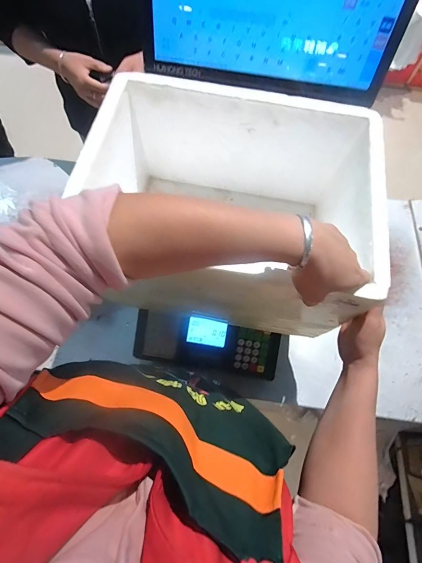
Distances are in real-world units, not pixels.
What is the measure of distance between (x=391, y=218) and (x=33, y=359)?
0.957m

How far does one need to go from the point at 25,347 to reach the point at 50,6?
986mm

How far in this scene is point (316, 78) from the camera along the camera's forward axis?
458mm

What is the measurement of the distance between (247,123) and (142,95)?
179 millimetres

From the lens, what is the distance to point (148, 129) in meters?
0.546

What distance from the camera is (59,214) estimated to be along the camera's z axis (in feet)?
0.723

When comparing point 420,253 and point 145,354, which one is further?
point 420,253

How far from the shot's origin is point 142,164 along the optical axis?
62.7 centimetres

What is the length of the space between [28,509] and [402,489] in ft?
3.645

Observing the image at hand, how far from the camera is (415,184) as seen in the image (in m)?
2.013

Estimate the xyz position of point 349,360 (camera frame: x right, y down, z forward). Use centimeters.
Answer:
(19.8, 11.3, 42.0)

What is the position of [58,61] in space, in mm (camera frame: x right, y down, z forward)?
(-347, -501, 672)

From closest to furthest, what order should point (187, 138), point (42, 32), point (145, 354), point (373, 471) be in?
point (373, 471) → point (187, 138) → point (145, 354) → point (42, 32)

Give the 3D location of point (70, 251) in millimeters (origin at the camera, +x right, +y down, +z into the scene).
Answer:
(-103, -22, 217)

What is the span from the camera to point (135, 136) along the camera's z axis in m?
0.560

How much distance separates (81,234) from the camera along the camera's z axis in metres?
0.220

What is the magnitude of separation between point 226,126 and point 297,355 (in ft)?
1.710

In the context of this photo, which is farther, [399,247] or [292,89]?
[399,247]

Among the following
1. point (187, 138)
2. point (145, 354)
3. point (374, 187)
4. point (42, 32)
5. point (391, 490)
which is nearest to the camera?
point (374, 187)

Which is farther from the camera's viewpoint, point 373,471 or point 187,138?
point 187,138

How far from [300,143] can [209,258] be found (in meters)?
0.385

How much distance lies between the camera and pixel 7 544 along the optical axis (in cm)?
13.8

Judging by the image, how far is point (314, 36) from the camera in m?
0.423
